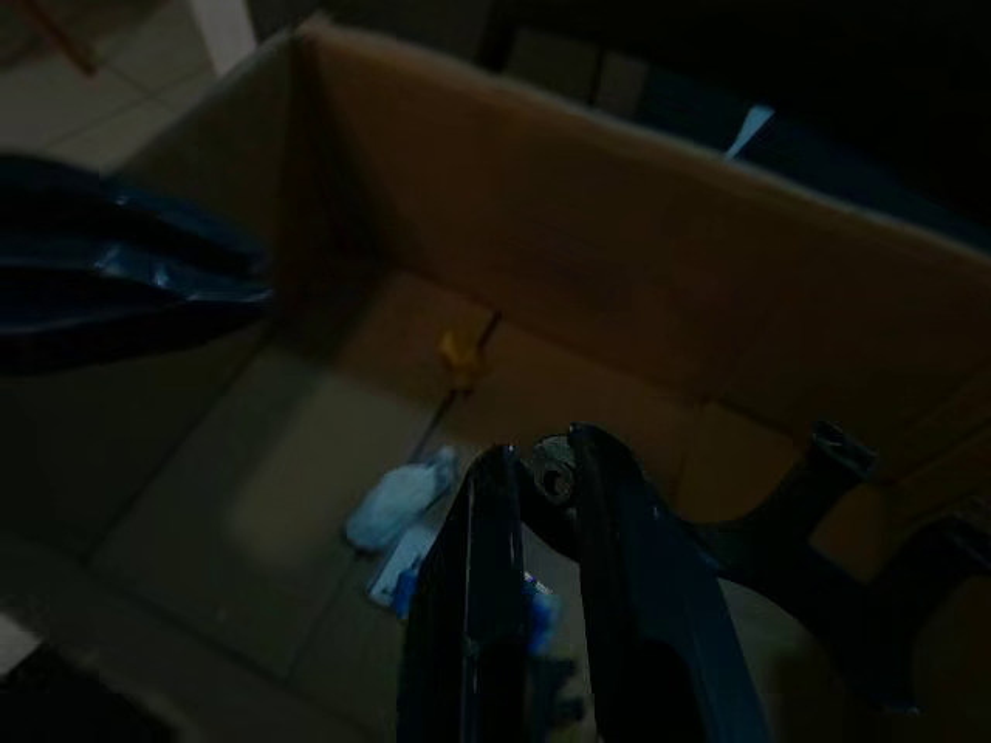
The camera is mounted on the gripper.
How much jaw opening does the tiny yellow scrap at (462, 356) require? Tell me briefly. Close to 0.022 m.
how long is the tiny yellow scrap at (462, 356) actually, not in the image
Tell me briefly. Around 0.038 m, longest side.
